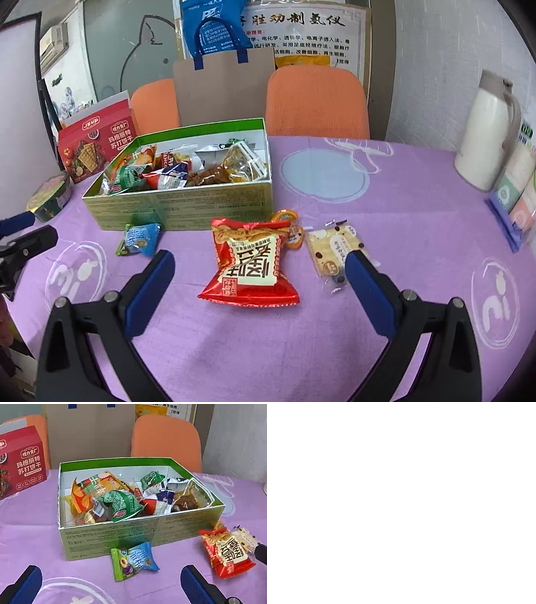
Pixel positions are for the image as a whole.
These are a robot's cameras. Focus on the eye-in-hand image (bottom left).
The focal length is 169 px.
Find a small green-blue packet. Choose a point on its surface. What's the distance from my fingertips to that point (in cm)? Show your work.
Where the fingertips would meet: pixel (110, 562), depth: about 13.1 cm
Small green-blue packet: pixel (134, 560), depth: about 22.0 cm
Forward = object depth - fingertip depth = 22.0 - 13.1 = 8.9 cm
Right of the fingertips: about 3.1 cm
Down from the fingertips: about 2.2 cm
Distance = sqrt(forward^2 + right^2 + down^2) = sqrt(8.9^2 + 3.1^2 + 2.2^2) = 9.7 cm
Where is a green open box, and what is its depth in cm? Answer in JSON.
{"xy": [110, 538], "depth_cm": 22.6}
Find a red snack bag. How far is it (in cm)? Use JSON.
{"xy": [229, 554], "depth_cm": 21.1}
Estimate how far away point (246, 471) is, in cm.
65.7
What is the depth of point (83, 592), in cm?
20.4
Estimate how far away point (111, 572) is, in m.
0.230
